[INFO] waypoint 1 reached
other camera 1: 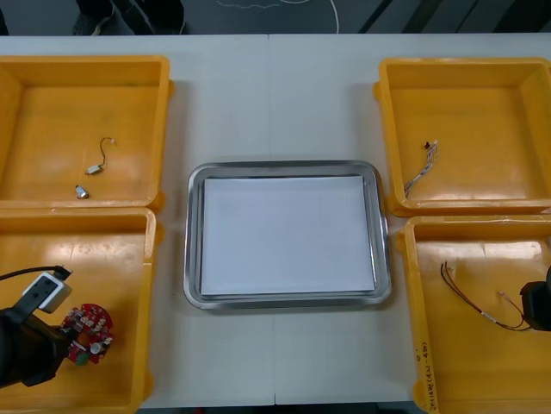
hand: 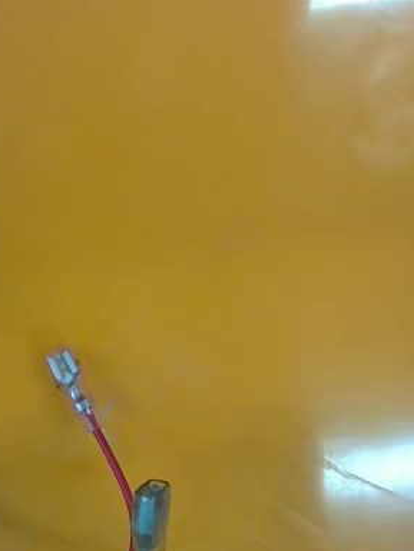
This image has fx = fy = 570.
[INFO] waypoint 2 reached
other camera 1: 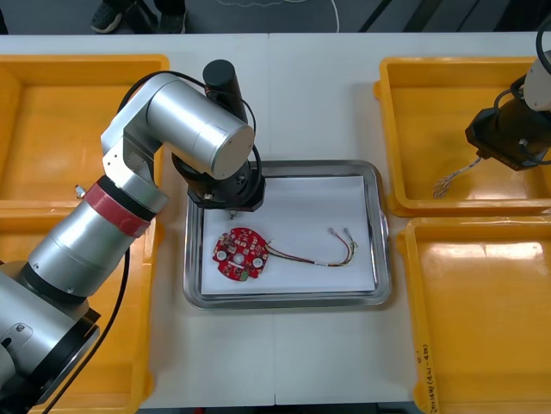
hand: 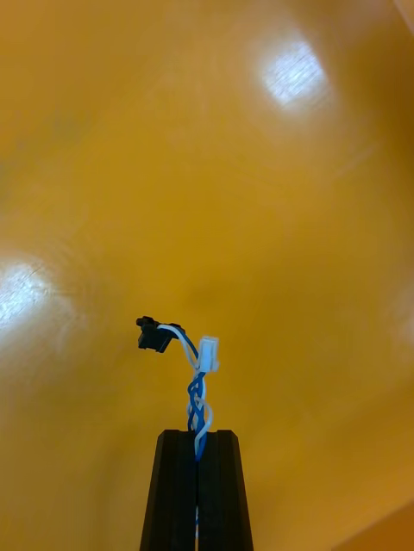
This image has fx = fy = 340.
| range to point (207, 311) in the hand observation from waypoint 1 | 5.7in |
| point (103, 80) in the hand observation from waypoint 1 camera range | 4.9in |
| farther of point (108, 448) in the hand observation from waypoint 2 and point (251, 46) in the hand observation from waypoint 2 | point (108, 448) in the hand observation from waypoint 2 |
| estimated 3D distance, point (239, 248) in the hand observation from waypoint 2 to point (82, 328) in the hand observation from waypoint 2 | 2.6in |
